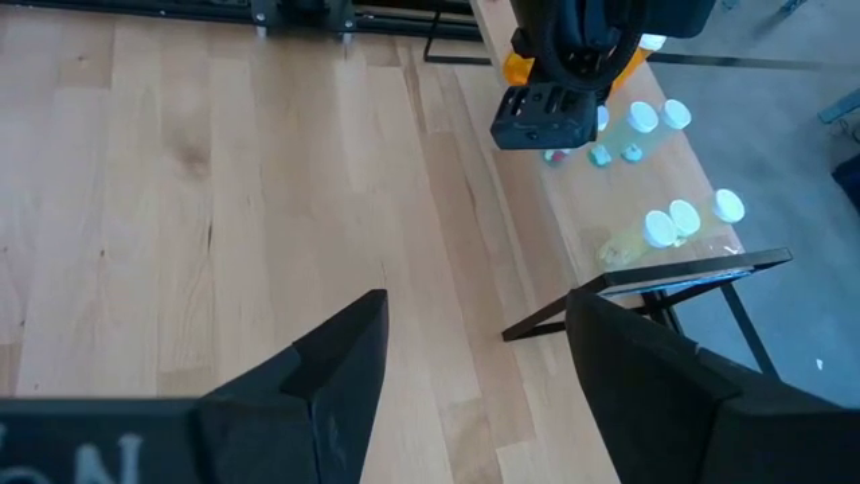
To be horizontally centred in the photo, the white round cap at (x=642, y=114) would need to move left.
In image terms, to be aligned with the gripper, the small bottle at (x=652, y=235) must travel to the left.
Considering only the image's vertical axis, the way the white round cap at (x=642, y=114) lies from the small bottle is up.
